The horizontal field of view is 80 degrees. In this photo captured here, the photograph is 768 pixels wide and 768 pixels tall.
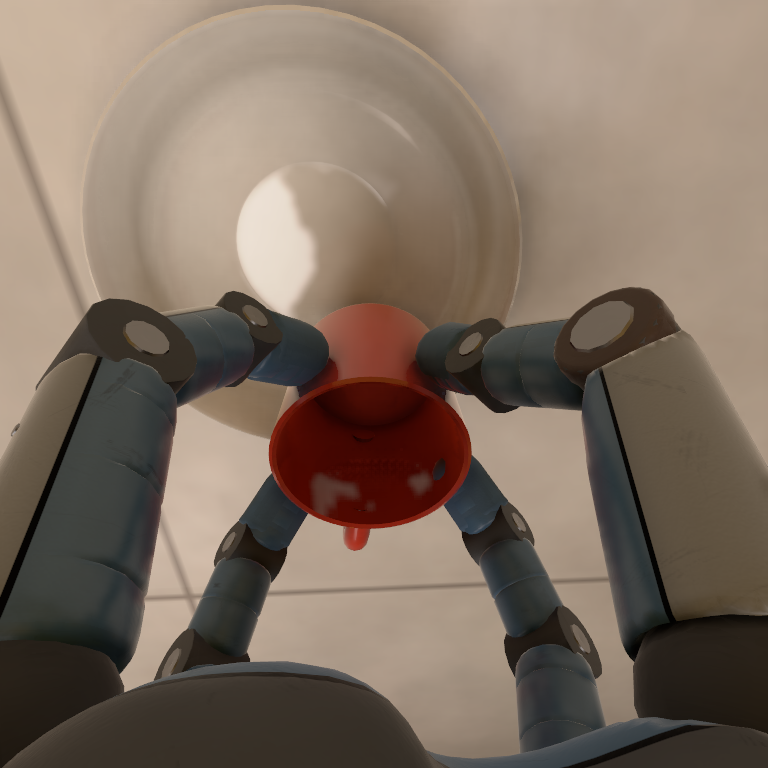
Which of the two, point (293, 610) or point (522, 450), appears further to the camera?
point (293, 610)

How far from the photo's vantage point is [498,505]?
17.1 cm

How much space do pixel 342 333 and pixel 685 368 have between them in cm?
11.6

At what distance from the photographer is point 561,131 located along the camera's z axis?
0.213 meters

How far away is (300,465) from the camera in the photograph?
180 millimetres

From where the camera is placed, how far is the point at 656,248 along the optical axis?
24.4 centimetres

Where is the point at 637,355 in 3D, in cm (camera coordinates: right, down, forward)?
(4.3, -0.5, 7.8)

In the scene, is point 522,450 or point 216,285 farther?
point 522,450

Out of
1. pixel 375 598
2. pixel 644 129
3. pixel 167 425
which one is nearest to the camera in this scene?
pixel 167 425

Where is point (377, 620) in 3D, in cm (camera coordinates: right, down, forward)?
(-0.6, 21.2, 40.9)

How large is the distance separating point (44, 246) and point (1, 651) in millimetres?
247

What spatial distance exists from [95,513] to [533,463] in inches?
11.78

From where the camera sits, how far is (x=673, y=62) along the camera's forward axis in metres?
0.201

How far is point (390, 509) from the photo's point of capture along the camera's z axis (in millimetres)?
181

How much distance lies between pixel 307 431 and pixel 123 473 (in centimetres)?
13.2

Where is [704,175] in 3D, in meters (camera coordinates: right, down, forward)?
(0.158, -0.103, 0.226)

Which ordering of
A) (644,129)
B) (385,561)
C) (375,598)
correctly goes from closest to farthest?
(644,129)
(385,561)
(375,598)

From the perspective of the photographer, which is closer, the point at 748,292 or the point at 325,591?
the point at 748,292

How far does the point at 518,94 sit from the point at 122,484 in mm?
223

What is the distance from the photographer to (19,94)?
19.7 centimetres

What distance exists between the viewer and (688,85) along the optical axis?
0.674 ft

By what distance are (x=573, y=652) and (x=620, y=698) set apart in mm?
500

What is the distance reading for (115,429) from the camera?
2.73 inches
